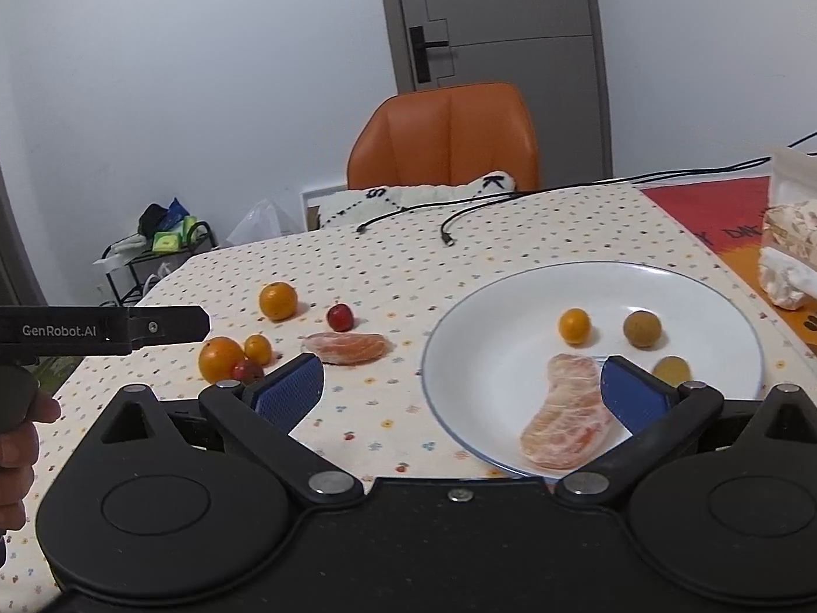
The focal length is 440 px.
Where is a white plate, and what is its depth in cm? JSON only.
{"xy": [727, 318], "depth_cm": 24.4}
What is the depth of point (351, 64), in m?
1.638
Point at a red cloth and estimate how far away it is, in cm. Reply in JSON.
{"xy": [716, 213], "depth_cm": 48.8}
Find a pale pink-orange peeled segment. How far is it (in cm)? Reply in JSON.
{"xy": [567, 414], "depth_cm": 21.8}
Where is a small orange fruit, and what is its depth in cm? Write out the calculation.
Position in the image: (574, 325)
Edge pixels: (567, 309), (583, 346)
Span in pixels = √((583 - 567)² + (346 - 309)²) = 40 px
Physical span ≈ 2.8 cm
Depth = focal length × physical span / span in pixels = 440 × 2.8 / 40 = 30.8 cm
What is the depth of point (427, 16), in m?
1.574
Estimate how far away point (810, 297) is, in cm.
28.0
